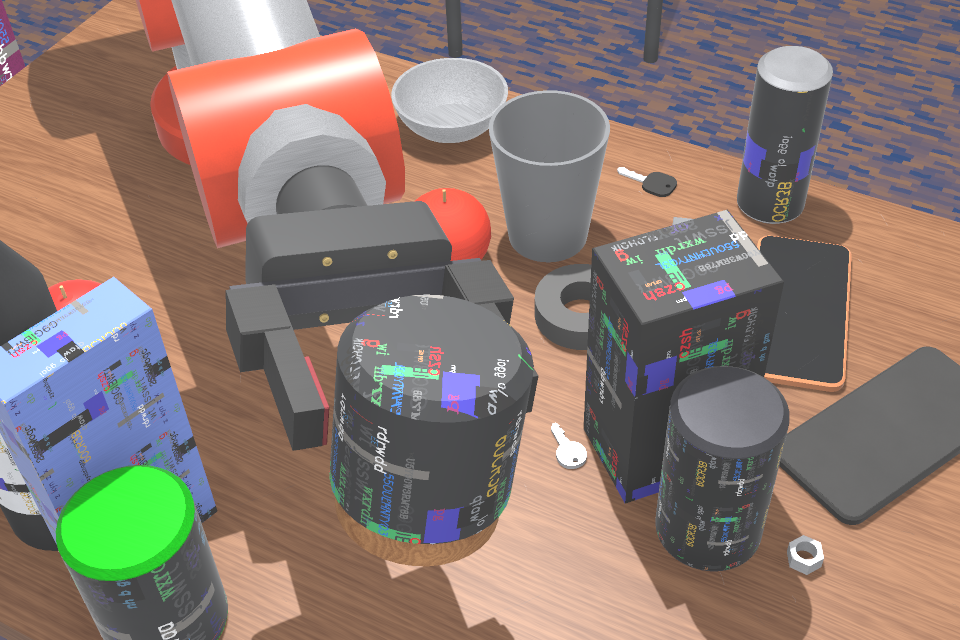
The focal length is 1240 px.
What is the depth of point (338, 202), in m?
0.647
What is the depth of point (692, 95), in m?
2.310
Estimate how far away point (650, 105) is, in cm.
229.3
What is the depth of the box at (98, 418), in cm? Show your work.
True size ≈ 9.5 cm
Edge pixels: (8, 448), (178, 393)
Apparent size = √((178 − 8)² + (448 − 393)²) = 179 px
Depth = focal length × true size / apparent size = 1240 × 9.5 / 179 = 65.8 cm
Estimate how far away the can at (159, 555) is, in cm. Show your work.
True size ≈ 7.0 cm
Edge pixels: (76, 584), (206, 540)
Apparent size = √((206 − 76)² + (584 − 540)²) = 137 px
Depth = focal length × true size / apparent size = 1240 × 7.0 / 137 = 63.4 cm
